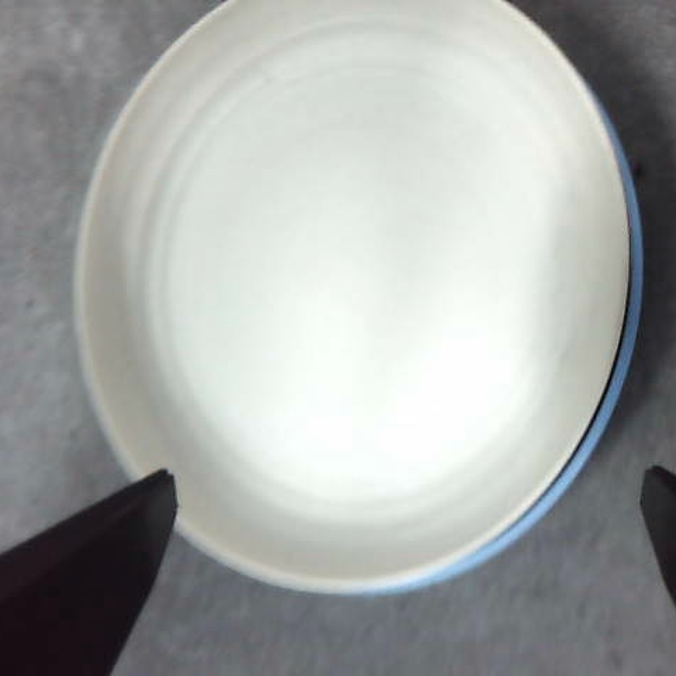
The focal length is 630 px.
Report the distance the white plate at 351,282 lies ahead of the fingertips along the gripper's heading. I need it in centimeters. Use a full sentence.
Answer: Moving straight along its axis, the tool tip reaches the level of the white plate at 351,282 after 12.4 centimeters.
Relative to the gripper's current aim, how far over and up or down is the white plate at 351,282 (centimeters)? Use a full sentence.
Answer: The alignment correction needed for the white plate at 351,282 in the end effector's frame is 2.2 centimeters left and 0.5 centimeters up.
